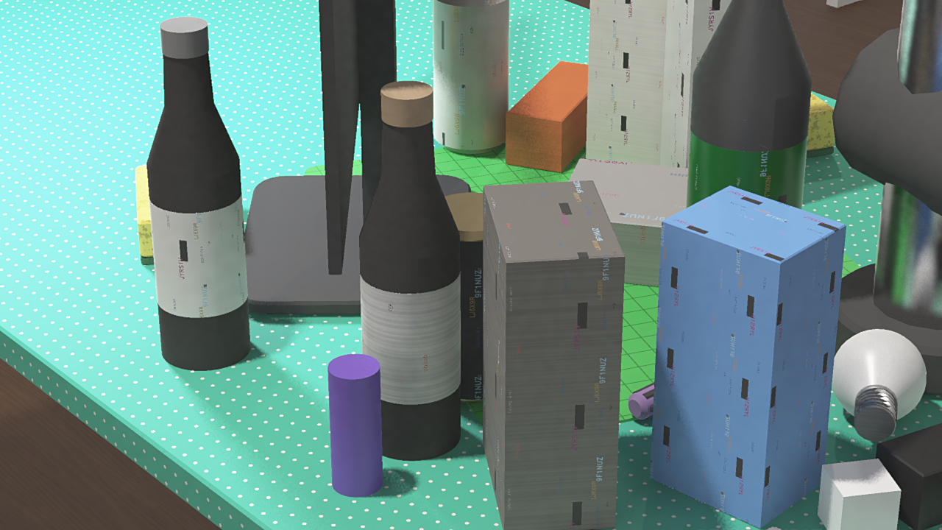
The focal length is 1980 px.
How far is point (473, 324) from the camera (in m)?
1.24
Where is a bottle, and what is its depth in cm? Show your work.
Location: (196, 212)
Edge pixels: (182, 17), (208, 370)
Span in pixels = √((208 - 182)² + (370 - 17)²) = 354 px
Physical span ≈ 23.6 cm
Depth = focal length × physical span / span in pixels = 1980 × 23.6 / 354 = 132.0 cm
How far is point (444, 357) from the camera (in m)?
1.19
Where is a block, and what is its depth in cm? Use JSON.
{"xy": [550, 120], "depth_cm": 158.0}
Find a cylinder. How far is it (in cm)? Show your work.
Location: (355, 425)
Edge pixels: (353, 353), (357, 497)
Span in pixels = √((357 - 353)² + (497 - 353)²) = 144 px
Physical span ≈ 8.7 cm
Depth = focal length × physical span / span in pixels = 1980 × 8.7 / 144 = 119.6 cm
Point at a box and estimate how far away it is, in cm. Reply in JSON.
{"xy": [551, 355], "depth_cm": 109.0}
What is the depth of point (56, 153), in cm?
164.0
